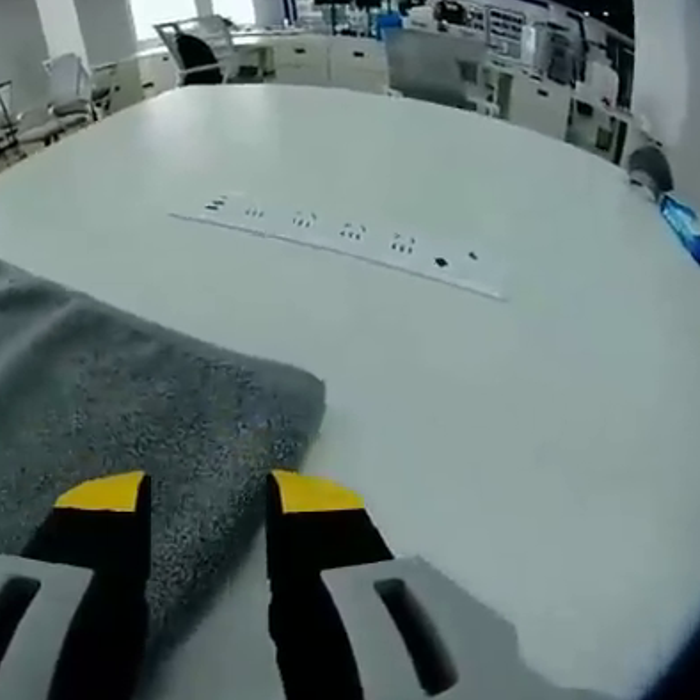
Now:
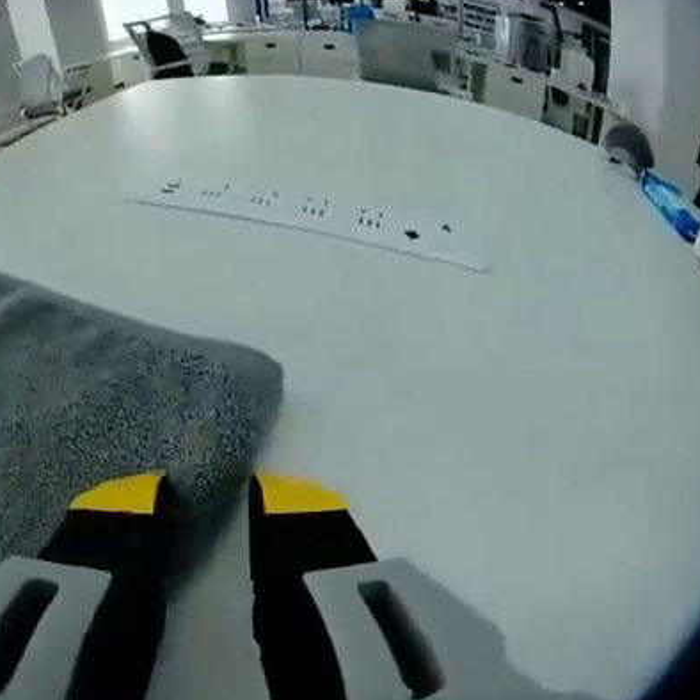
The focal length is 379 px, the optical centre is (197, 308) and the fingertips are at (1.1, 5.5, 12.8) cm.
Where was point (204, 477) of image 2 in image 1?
[258, 479]
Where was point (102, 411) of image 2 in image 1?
[160, 420]
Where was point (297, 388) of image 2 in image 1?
[338, 404]
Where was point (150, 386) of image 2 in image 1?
[205, 398]
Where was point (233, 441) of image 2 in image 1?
[283, 449]
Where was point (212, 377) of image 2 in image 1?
[263, 392]
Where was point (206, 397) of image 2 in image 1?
[259, 409]
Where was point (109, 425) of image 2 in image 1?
[168, 433]
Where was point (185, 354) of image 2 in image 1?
[239, 370]
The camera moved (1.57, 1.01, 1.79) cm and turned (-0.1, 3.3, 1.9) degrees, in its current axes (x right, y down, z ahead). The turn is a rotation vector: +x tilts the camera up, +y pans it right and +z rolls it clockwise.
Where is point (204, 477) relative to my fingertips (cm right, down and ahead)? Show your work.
Same point in image 1: (258, 479)
Lens distortion: too large to triangulate
Estimated depth: about 12.4 cm
Right of the camera: about 0.2 cm
Down from the camera: about 6.0 cm
Offset = (right, down, depth) - fingertips = (0.2, 6.0, 12.4) - (1.1, 5.5, 12.8) = (-0.9, 0.5, -0.4) cm
Between the fingers? yes
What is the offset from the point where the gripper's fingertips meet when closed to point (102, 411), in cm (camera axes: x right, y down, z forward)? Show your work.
Same point in image 1: (160, 420)
Lens distortion: too large to triangulate
Estimated depth: about 15.3 cm
Right of the camera: about -4.1 cm
Down from the camera: about 4.4 cm
Offset = (right, down, depth) - fingertips = (-4.1, 4.4, 15.3) - (1.1, 5.5, 12.8) = (-5.2, -1.1, 2.5) cm
Between the fingers? no
